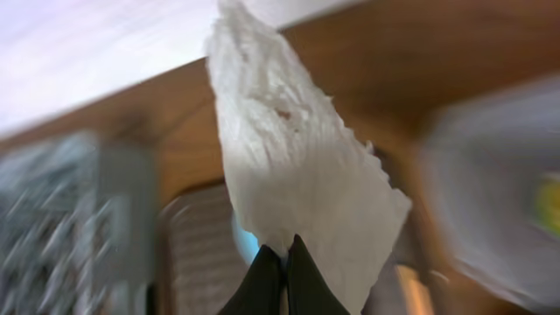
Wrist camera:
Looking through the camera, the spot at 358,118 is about 13 in away.
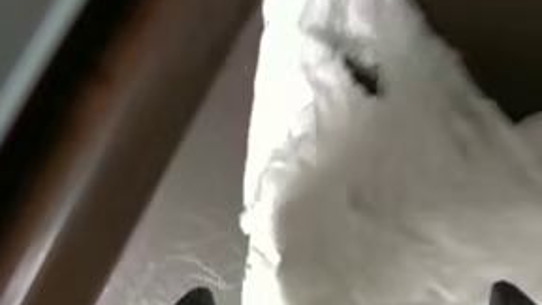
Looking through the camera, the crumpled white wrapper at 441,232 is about 5 in away.
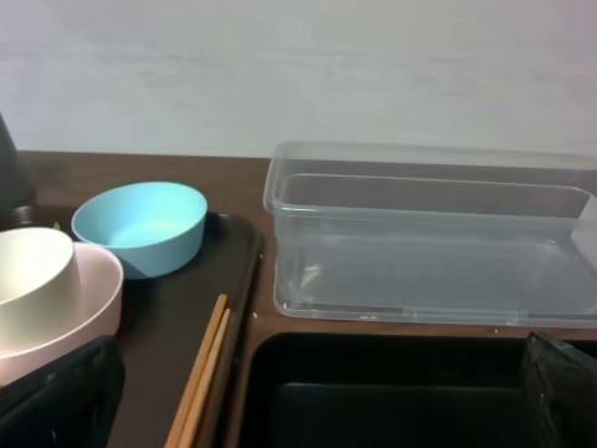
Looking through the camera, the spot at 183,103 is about 24 in away.
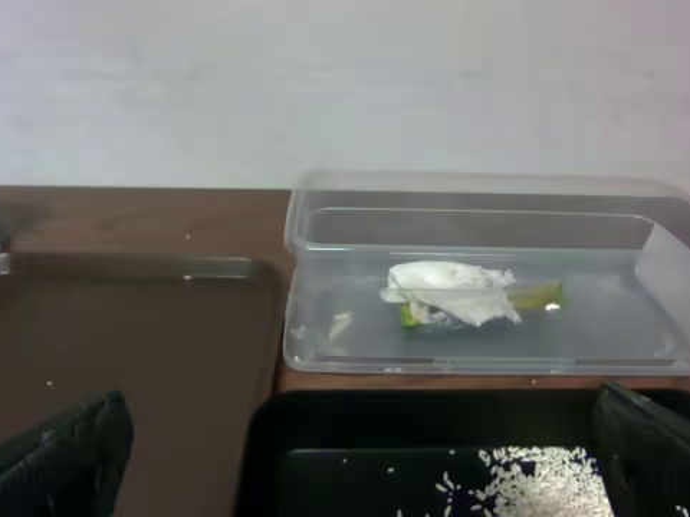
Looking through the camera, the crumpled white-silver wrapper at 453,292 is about 14 in away.
